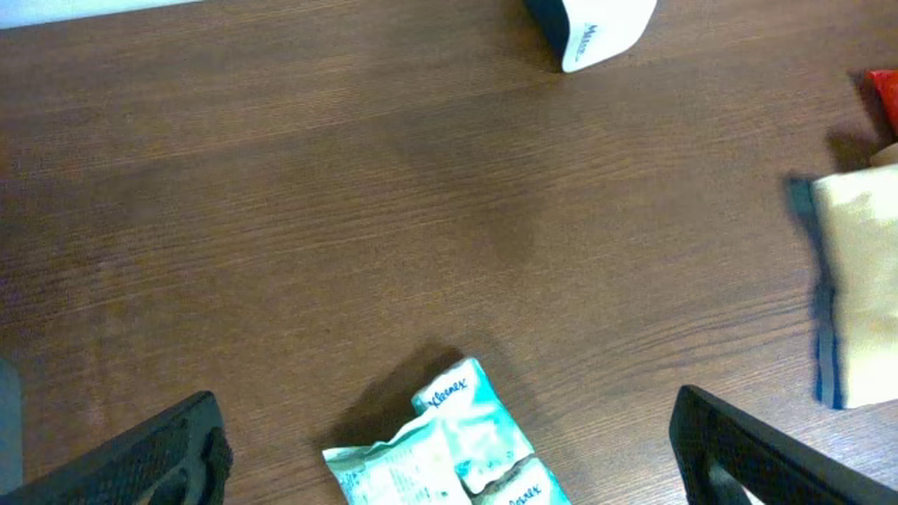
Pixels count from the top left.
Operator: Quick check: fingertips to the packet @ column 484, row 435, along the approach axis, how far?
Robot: 14.7 cm.
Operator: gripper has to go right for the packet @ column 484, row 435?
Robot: Yes.
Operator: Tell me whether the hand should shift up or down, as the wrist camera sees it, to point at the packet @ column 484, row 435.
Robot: Down.
